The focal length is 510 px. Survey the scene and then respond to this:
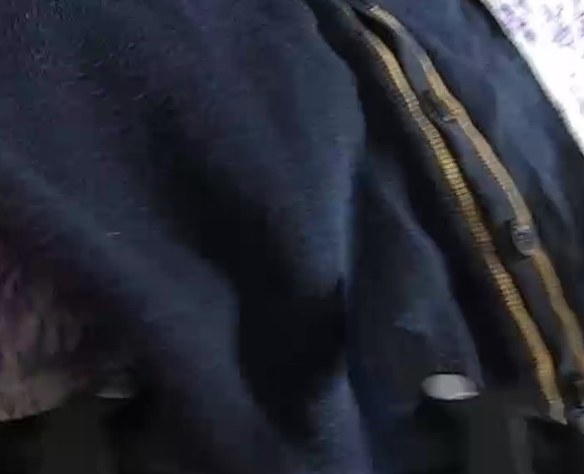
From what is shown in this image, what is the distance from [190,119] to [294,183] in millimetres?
32

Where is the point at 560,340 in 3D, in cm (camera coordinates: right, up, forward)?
(9.8, -4.1, 16.7)

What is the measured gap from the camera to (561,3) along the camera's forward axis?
487 millimetres

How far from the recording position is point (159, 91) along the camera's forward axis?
12.0cm

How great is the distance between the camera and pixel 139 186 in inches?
4.41

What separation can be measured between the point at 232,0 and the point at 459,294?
0.387 ft

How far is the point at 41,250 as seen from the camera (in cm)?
9.2

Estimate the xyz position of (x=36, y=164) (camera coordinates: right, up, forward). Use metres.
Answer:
(-0.054, 0.014, 0.098)

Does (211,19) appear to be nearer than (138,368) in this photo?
No

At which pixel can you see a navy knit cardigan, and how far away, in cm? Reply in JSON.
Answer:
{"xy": [161, 87], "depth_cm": 12.1}

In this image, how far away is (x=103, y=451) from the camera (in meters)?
0.071

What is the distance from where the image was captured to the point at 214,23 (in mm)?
138

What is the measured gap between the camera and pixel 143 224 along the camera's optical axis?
0.360ft

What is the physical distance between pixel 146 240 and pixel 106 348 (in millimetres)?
25

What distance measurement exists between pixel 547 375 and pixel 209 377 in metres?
0.122

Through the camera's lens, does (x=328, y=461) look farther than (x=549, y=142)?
No

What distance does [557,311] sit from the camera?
6.76 inches

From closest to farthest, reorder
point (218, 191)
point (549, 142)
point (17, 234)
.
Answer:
point (17, 234)
point (218, 191)
point (549, 142)
